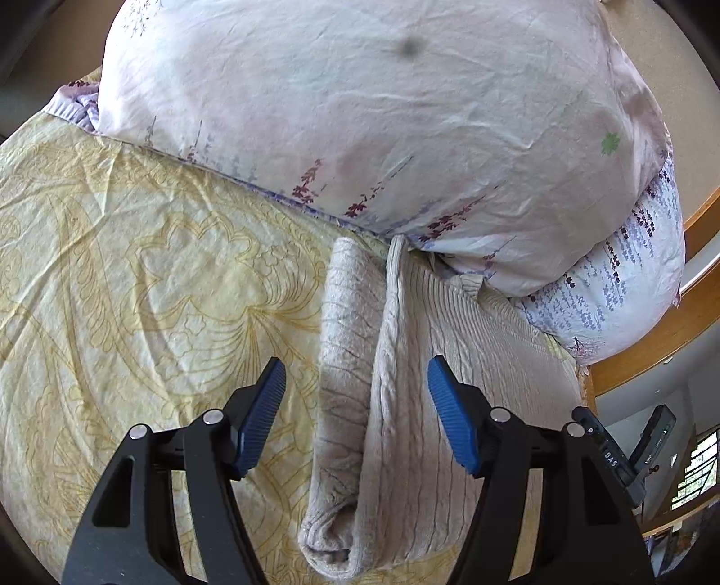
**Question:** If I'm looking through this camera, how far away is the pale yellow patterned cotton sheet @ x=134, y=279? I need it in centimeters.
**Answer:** 10.5

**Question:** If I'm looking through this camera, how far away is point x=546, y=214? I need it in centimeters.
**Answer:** 17.2

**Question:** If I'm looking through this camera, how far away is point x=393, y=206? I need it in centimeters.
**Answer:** 17.7

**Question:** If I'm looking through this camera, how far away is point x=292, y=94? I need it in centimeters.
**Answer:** 10.8

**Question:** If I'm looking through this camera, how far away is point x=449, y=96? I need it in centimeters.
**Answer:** 10.8

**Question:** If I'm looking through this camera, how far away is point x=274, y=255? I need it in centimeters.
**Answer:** 16.3

